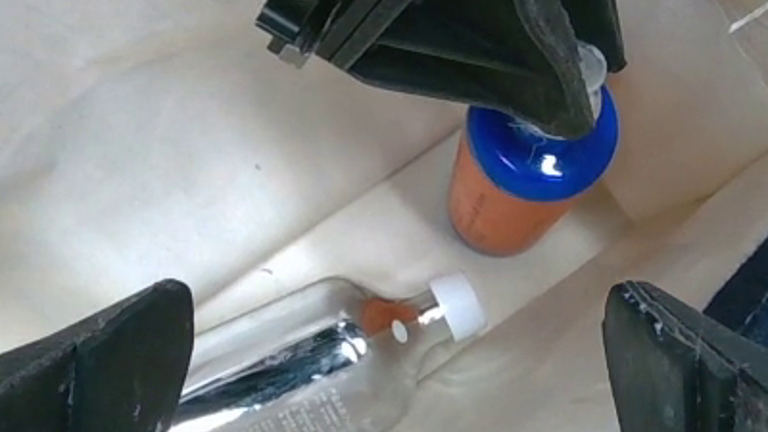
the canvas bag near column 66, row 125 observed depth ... 26.4 cm
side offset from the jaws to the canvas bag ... 12.2 cm to the left
